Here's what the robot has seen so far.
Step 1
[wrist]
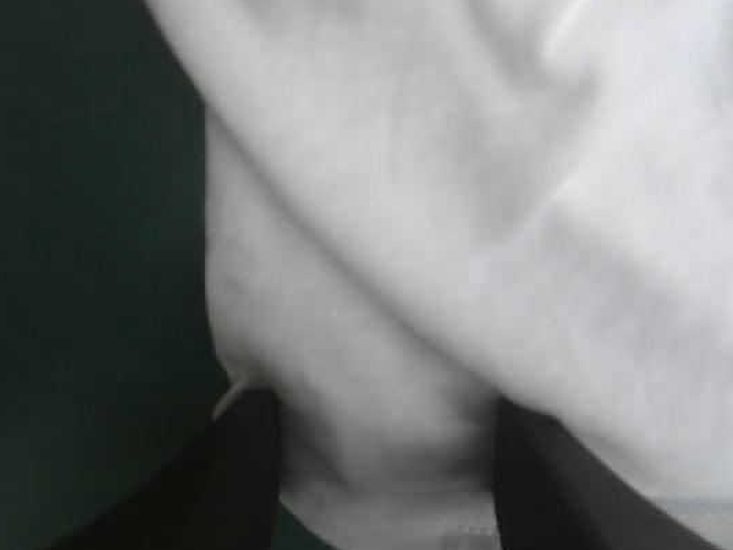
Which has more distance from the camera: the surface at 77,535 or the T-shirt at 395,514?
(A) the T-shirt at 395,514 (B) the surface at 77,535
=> A
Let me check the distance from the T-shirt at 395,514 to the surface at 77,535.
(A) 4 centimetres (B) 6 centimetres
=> B
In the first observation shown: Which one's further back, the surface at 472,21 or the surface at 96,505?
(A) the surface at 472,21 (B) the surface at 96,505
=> B
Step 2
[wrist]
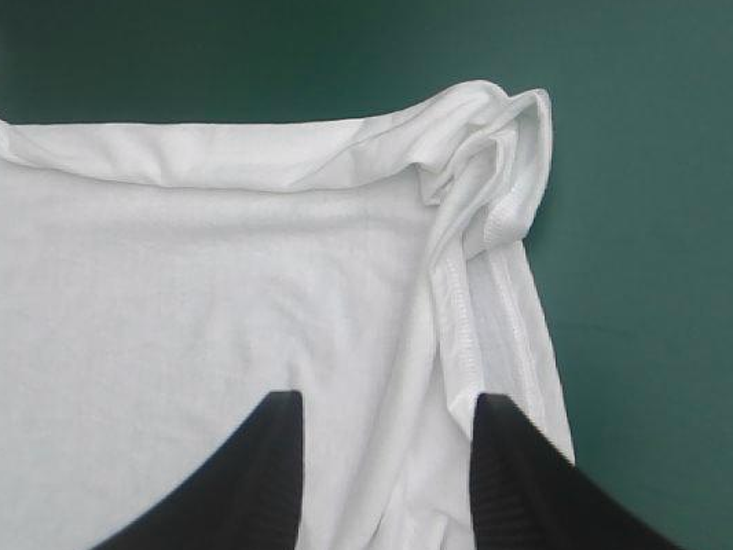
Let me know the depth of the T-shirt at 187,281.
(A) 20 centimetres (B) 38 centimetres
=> B
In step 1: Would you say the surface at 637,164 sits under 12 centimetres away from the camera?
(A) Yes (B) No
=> A
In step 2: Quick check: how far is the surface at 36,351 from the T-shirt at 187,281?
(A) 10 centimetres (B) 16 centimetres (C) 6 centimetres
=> A
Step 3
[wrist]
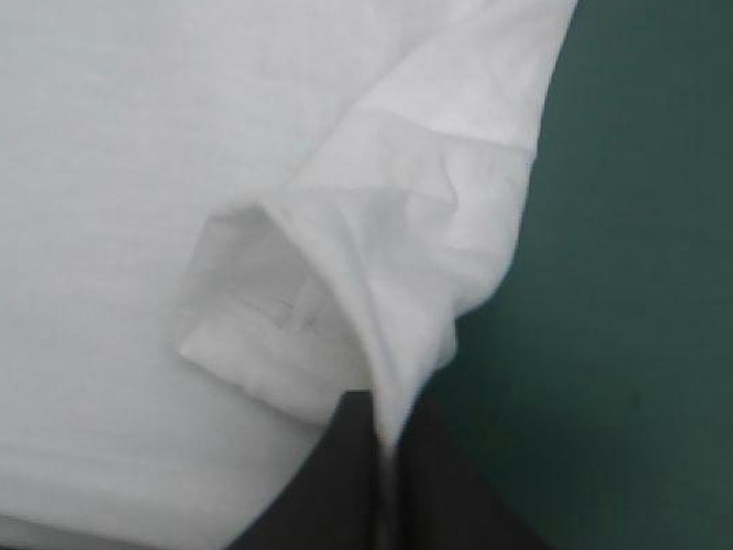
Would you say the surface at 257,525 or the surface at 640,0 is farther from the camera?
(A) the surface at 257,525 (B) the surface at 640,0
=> B
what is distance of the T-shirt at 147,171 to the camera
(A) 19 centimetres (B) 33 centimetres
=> A
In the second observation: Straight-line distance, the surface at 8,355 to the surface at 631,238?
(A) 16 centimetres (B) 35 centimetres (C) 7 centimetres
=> B
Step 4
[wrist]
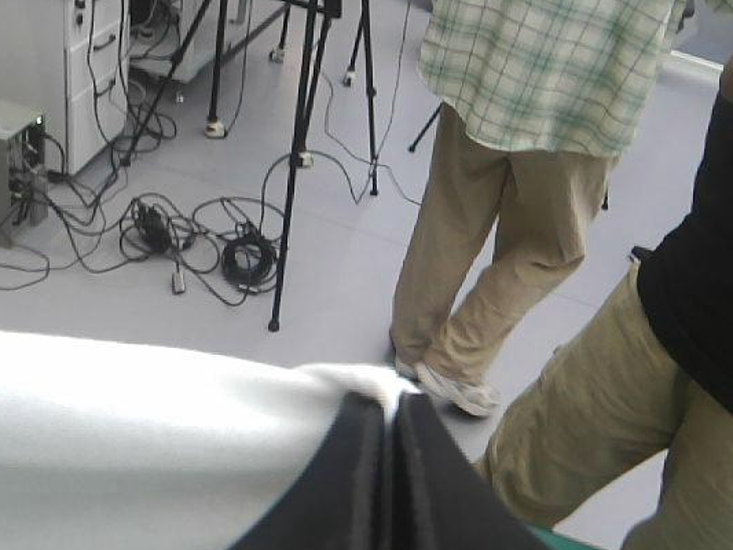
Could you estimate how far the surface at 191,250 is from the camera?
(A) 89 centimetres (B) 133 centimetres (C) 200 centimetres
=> C
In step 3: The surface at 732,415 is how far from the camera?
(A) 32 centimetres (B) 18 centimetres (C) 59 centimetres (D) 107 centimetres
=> B
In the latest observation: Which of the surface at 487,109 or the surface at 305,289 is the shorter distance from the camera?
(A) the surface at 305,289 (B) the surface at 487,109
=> B
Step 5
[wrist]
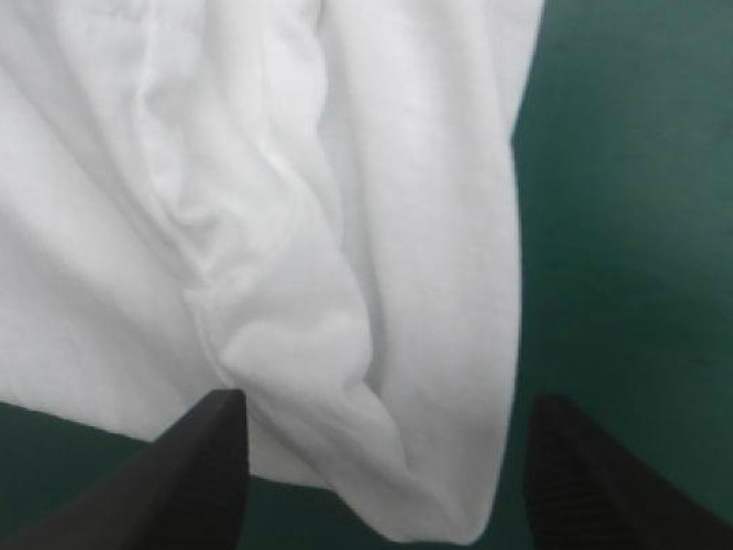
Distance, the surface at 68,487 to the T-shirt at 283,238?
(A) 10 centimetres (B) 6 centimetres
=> A
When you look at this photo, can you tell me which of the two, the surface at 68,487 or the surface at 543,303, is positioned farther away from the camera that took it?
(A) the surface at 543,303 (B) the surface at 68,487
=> B
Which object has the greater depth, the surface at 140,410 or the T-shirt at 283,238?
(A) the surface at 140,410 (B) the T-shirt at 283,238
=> A
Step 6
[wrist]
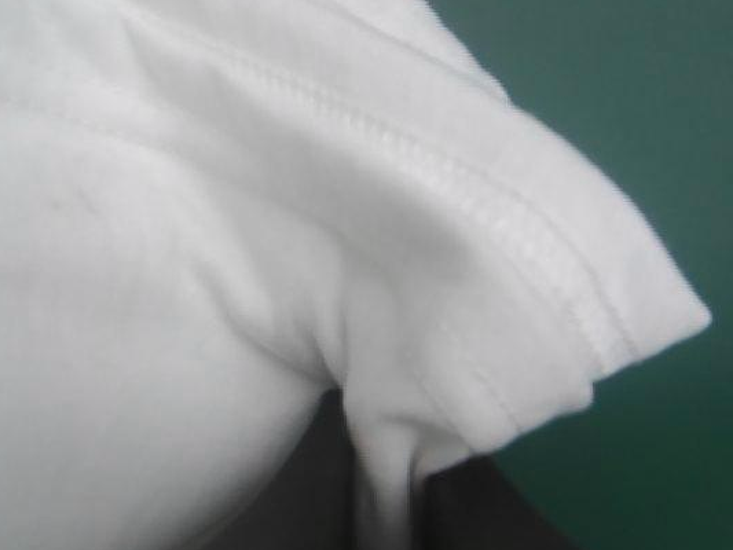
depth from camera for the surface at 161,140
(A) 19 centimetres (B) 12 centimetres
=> B
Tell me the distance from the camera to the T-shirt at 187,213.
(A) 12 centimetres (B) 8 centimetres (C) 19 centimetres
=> A
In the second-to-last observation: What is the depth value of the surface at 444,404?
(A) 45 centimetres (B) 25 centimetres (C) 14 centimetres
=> C
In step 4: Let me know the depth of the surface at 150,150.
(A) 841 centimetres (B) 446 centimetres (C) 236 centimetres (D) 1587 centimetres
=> C
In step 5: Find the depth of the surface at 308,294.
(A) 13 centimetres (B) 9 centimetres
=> A
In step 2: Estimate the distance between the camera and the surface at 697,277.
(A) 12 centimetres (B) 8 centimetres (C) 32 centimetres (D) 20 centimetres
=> C
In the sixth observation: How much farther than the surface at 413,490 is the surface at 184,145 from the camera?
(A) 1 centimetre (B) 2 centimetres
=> B
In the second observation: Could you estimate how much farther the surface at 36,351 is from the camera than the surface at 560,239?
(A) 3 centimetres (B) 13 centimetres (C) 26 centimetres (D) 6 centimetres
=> D
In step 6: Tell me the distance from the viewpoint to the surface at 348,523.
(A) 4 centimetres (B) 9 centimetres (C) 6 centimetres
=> B
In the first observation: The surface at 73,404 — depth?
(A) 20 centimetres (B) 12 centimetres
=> B
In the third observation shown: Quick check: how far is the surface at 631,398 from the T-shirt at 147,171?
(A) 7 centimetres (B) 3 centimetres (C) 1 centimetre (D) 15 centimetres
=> D
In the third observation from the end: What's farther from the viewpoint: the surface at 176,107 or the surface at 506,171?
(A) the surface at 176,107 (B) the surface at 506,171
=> A
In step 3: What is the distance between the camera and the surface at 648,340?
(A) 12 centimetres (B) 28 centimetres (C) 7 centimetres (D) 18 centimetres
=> D
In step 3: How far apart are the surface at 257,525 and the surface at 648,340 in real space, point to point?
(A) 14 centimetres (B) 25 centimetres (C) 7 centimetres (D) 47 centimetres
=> A
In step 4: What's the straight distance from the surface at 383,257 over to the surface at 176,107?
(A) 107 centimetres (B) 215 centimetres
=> A
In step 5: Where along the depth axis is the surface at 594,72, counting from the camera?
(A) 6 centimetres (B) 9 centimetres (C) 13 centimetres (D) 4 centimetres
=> C
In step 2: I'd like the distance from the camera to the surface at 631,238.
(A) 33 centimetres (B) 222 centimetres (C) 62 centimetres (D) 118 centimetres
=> A
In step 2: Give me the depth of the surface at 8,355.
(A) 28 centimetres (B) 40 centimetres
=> B
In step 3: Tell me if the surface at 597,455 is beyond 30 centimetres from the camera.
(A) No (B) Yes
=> A
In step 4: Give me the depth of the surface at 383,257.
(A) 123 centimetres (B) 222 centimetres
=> B
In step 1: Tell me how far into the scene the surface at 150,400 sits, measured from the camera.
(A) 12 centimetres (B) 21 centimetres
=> A
